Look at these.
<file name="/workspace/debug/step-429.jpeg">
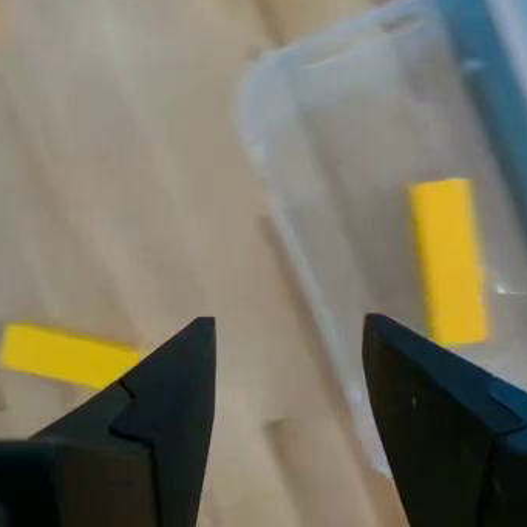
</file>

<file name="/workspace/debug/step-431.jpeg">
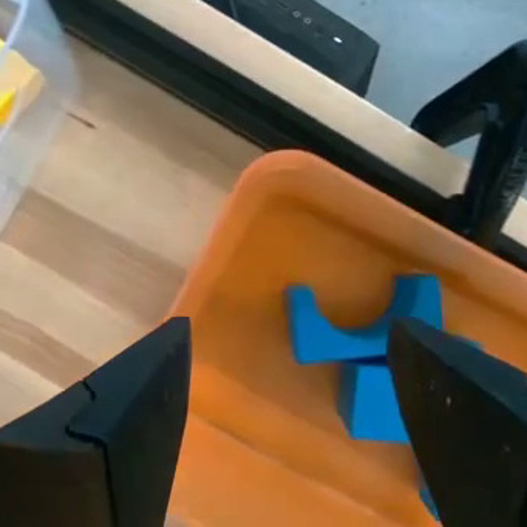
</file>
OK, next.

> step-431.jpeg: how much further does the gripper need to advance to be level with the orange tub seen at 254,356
approx. 107 millimetres
